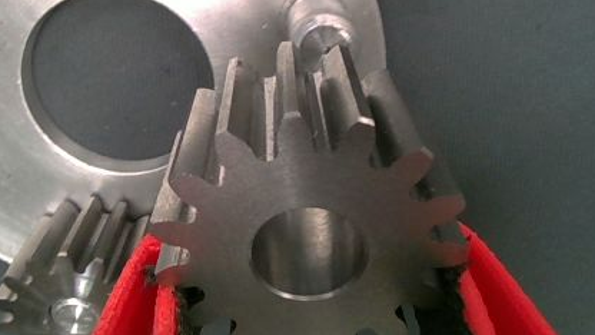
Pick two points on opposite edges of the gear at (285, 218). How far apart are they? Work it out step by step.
Physical size ≈ 3.8 cm
Opposite edges: (175, 284), (420, 138)
Size in the image = √((420 - 175)² + (284 - 138)²) = 285 px
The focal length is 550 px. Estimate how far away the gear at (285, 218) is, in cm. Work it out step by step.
Depth = focal length · physical size / size in the image = 550 · 3.8 / 285 = 7.3 cm
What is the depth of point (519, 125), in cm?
15.0
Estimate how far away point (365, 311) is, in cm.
7.7
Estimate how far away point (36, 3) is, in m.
0.134
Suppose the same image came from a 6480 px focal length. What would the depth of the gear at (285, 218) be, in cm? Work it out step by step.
Depth = focal length · physical size / size in the image = 6480 · 3.8 / 285 = 86.4 cm
